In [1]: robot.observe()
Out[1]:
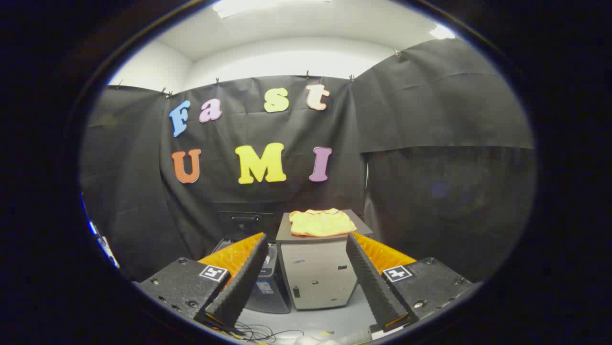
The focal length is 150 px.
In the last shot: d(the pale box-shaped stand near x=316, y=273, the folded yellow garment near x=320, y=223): 30 centimeters
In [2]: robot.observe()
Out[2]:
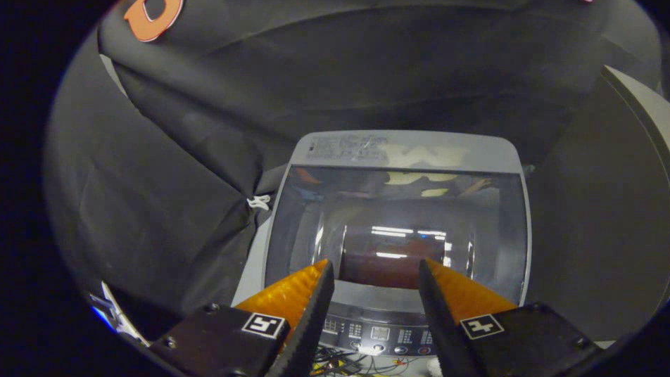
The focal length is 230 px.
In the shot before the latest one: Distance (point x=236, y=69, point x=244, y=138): 75 centimeters
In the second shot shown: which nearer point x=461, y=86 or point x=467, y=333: point x=467, y=333
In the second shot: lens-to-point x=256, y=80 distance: 55 centimeters
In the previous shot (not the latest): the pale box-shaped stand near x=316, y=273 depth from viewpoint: 59 centimeters
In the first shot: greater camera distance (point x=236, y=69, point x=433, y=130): point x=236, y=69
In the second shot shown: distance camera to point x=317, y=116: 70 centimeters
